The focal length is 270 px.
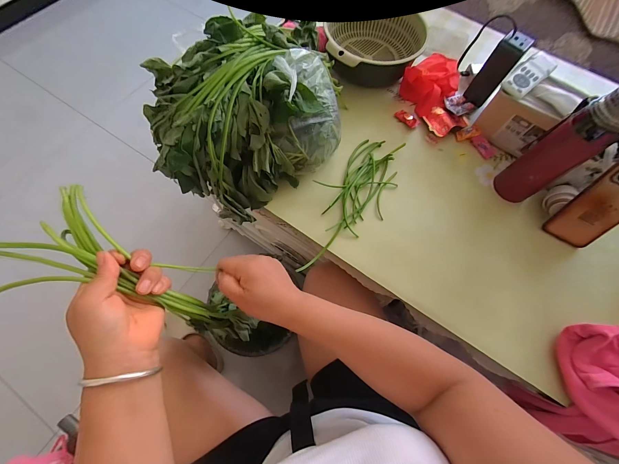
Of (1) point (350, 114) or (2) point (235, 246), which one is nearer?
(1) point (350, 114)

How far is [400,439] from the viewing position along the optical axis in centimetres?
27.1

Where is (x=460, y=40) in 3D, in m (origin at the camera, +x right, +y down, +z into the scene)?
(0.392, -0.498, 0.699)

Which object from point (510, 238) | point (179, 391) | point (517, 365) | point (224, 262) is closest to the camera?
point (224, 262)

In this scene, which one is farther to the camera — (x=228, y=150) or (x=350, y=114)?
(x=350, y=114)

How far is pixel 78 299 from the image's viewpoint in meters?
0.26

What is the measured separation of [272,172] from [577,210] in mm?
536

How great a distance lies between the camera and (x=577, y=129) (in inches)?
15.52

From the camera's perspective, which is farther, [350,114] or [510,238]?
[350,114]

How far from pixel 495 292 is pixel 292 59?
0.53 meters

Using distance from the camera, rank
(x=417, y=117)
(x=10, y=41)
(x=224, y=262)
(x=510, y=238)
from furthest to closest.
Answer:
(x=10, y=41)
(x=417, y=117)
(x=510, y=238)
(x=224, y=262)

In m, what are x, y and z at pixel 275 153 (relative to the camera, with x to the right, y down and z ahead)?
(-0.055, -0.127, 0.437)

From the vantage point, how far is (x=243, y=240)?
1004mm

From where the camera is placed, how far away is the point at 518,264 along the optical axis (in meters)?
0.50

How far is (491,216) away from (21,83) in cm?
230.1

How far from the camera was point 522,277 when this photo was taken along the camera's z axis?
19.47 inches

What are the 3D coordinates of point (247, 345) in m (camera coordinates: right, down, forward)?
(-0.143, 0.263, 0.621)

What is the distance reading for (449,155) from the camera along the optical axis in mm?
558

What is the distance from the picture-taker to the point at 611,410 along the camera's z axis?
1.223ft

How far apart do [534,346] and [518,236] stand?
0.626 feet

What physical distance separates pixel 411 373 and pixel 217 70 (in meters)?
0.48

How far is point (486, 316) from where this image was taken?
1.542 feet

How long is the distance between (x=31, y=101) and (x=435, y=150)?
84.47 inches
